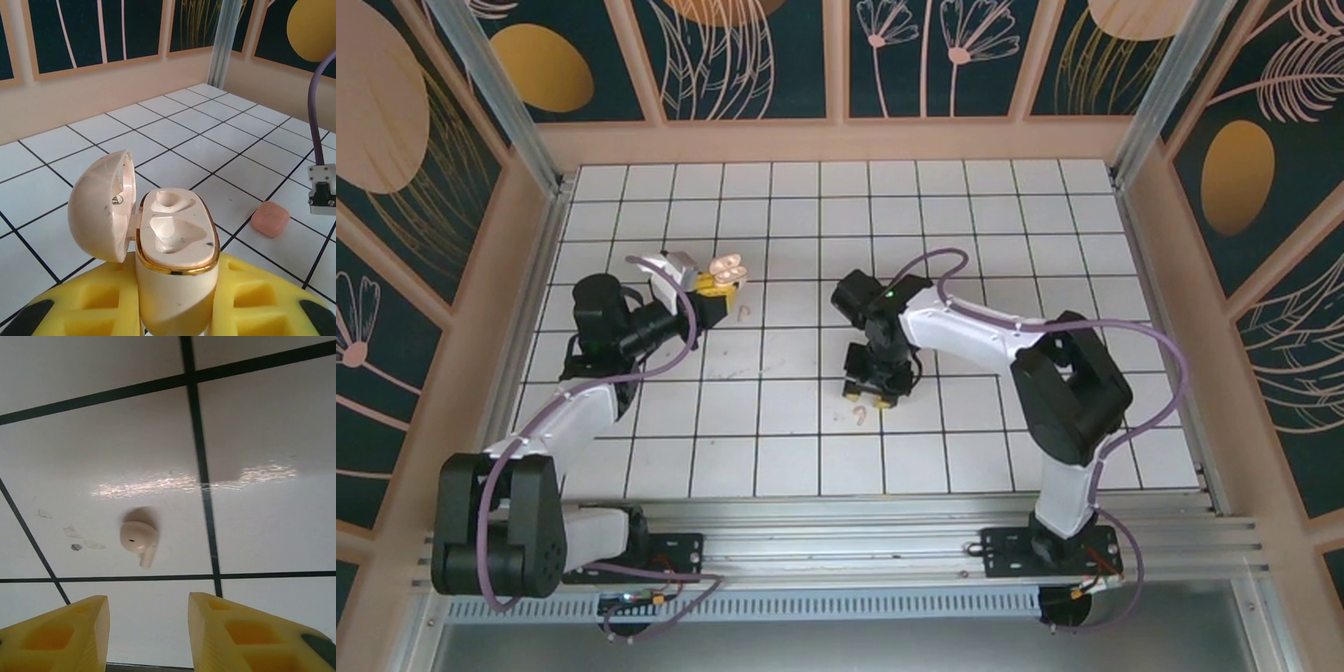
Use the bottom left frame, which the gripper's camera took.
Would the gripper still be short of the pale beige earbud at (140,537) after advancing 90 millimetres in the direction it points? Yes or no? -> no
